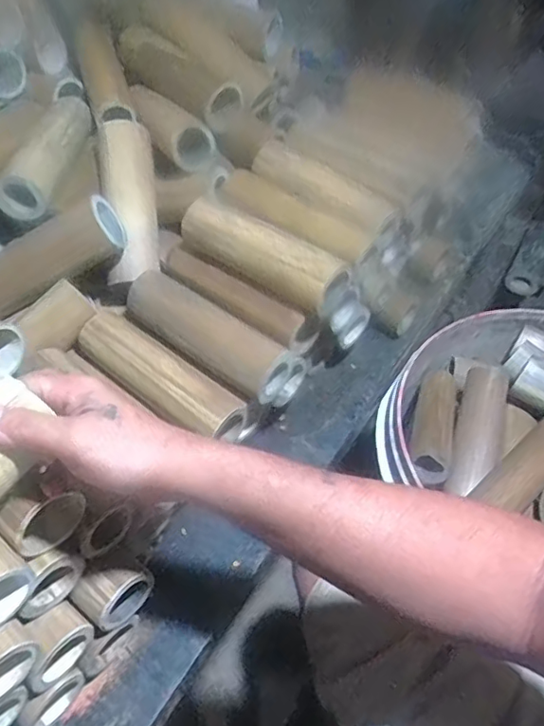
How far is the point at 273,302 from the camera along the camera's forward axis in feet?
1.840

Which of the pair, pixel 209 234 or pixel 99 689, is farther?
pixel 209 234

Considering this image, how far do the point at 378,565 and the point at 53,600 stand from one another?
0.246m

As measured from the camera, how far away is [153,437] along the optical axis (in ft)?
1.119

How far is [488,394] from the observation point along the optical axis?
2.269 ft

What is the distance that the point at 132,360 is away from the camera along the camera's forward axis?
0.521 meters

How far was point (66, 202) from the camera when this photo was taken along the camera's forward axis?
58.7 cm

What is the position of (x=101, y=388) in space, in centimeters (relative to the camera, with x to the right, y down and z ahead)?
(-10.4, 1.5, 34.9)

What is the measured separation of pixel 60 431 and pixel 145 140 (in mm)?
421

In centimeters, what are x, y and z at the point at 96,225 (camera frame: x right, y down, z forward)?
(-16.6, -13.0, 53.7)

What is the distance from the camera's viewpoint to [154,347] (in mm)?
533

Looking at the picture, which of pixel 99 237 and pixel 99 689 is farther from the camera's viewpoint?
pixel 99 237

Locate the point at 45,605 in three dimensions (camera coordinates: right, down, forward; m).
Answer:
(-0.166, 0.177, 0.416)

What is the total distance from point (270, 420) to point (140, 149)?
33.2 centimetres

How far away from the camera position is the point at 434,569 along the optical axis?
0.334 m

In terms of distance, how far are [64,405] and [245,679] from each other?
2.548 ft

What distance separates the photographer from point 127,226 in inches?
23.44

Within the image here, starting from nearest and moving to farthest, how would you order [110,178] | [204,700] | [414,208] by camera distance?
[110,178]
[414,208]
[204,700]

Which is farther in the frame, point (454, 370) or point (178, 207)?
point (454, 370)

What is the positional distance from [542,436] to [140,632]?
47.5cm

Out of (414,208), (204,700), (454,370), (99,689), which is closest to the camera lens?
(99,689)

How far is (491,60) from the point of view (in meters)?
0.822

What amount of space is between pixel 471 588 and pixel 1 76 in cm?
70.9
